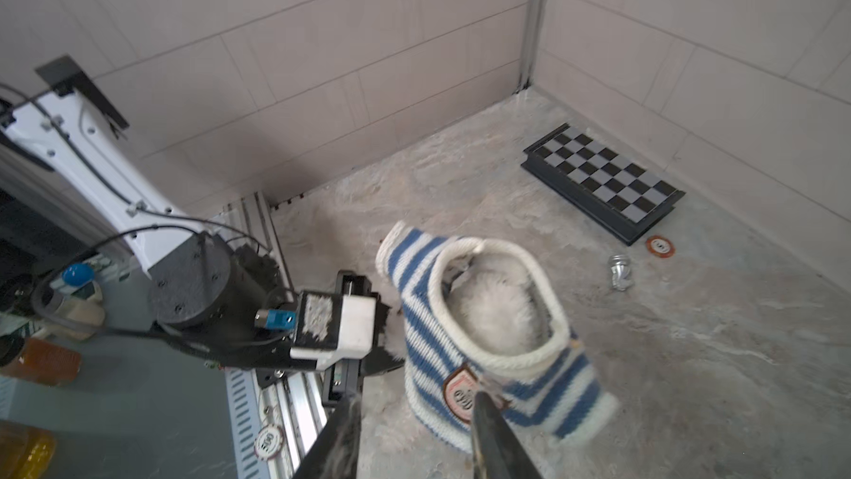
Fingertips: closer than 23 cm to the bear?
yep
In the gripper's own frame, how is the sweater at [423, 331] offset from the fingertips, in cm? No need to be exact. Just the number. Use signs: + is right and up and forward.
[+1, -6, +10]
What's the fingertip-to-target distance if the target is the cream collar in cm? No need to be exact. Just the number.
15
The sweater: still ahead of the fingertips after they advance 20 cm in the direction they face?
nope
